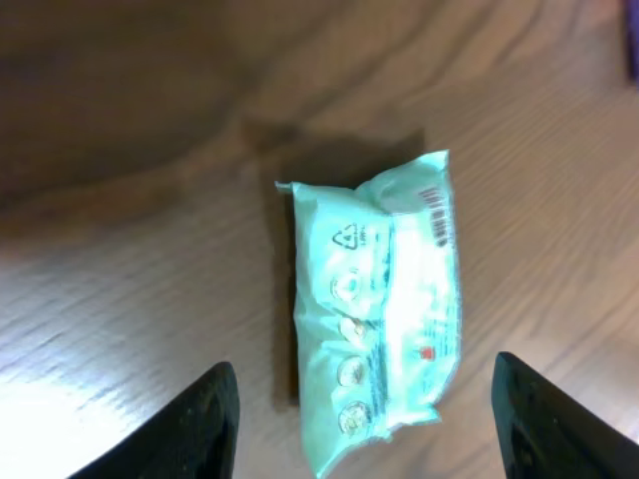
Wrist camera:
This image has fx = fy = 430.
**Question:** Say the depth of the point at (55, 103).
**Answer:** 124 mm

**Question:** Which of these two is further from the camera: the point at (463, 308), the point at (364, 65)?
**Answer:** The point at (463, 308)

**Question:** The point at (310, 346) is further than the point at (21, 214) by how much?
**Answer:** 32 mm

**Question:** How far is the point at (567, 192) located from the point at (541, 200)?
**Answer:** 31 mm

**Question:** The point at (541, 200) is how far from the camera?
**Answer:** 256 mm

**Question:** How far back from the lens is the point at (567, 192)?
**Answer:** 270 mm

